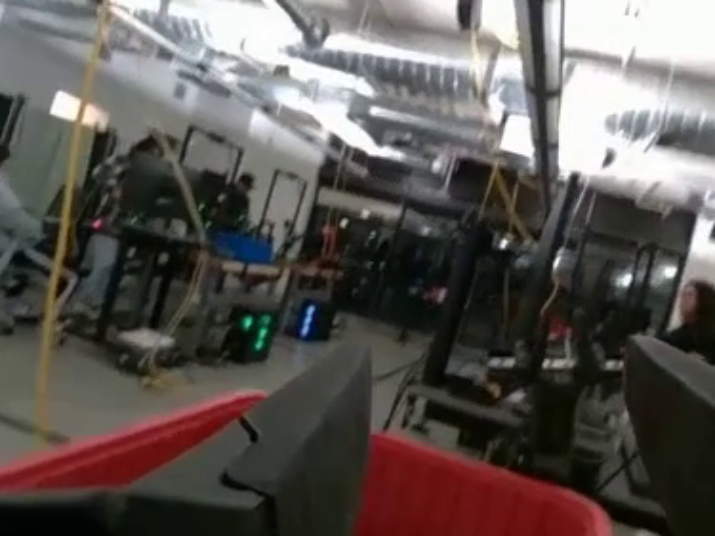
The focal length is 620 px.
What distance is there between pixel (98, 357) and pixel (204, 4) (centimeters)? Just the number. 298.3
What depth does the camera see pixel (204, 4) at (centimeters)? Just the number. 534.6
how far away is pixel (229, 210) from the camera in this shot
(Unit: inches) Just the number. 216.4
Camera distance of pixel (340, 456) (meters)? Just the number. 0.082
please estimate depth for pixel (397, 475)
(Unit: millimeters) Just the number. 717
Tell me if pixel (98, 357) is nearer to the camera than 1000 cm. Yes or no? Yes
